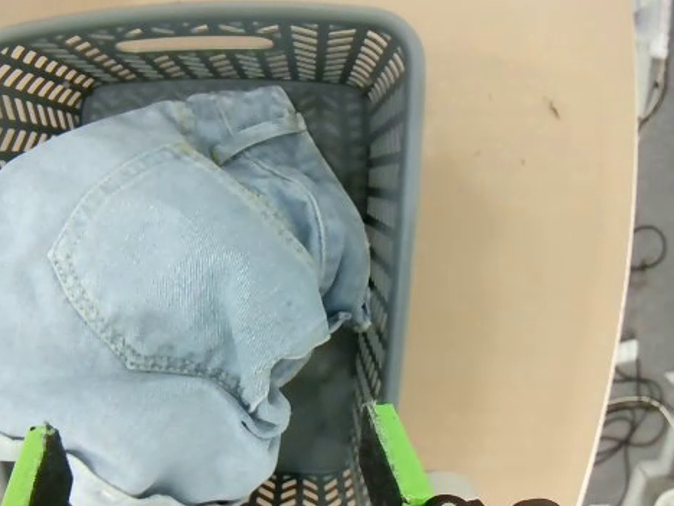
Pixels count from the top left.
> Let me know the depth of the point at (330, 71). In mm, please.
~298 millimetres
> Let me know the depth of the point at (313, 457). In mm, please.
~362 millimetres
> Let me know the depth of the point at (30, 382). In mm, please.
~196 millimetres
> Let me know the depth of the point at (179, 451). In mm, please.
~205 millimetres
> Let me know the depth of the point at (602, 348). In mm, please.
~358 millimetres
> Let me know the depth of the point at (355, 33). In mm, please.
~227 millimetres
